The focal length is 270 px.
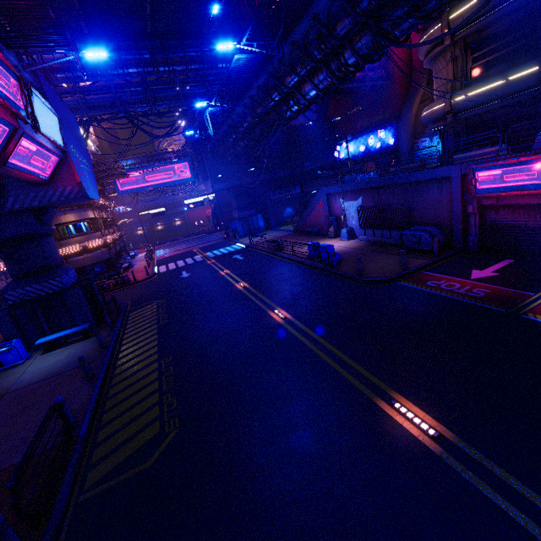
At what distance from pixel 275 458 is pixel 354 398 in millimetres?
2556

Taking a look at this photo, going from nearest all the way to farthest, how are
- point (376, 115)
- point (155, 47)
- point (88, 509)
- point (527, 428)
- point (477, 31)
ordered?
point (527, 428) < point (88, 509) < point (477, 31) < point (155, 47) < point (376, 115)

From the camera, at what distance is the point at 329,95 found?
29.2m

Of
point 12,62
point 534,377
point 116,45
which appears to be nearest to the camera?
point 534,377

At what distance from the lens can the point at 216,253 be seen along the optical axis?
33.1 meters

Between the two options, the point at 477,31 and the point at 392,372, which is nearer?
the point at 392,372

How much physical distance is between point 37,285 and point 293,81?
18.7 m

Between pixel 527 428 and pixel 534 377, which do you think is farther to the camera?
pixel 534 377

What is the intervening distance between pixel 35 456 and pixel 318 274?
14.7m

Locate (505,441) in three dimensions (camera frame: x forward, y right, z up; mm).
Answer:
(5414, 4712, -3426)

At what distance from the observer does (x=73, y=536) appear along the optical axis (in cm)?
552

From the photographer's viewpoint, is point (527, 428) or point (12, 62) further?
point (12, 62)

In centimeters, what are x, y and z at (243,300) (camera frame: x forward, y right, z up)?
(1599, -162, -177)

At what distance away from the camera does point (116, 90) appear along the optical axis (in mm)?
21922

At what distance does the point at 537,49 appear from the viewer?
14883mm

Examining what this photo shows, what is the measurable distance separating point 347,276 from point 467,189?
7775 mm

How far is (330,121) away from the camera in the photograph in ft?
134

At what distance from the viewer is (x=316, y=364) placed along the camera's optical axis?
8953mm

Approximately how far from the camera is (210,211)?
7831cm

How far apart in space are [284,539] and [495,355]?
7147mm

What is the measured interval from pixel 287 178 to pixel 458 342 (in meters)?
38.0

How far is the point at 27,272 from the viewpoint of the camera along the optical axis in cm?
1507

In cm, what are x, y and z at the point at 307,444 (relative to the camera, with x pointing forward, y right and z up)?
(632, 86, -406)
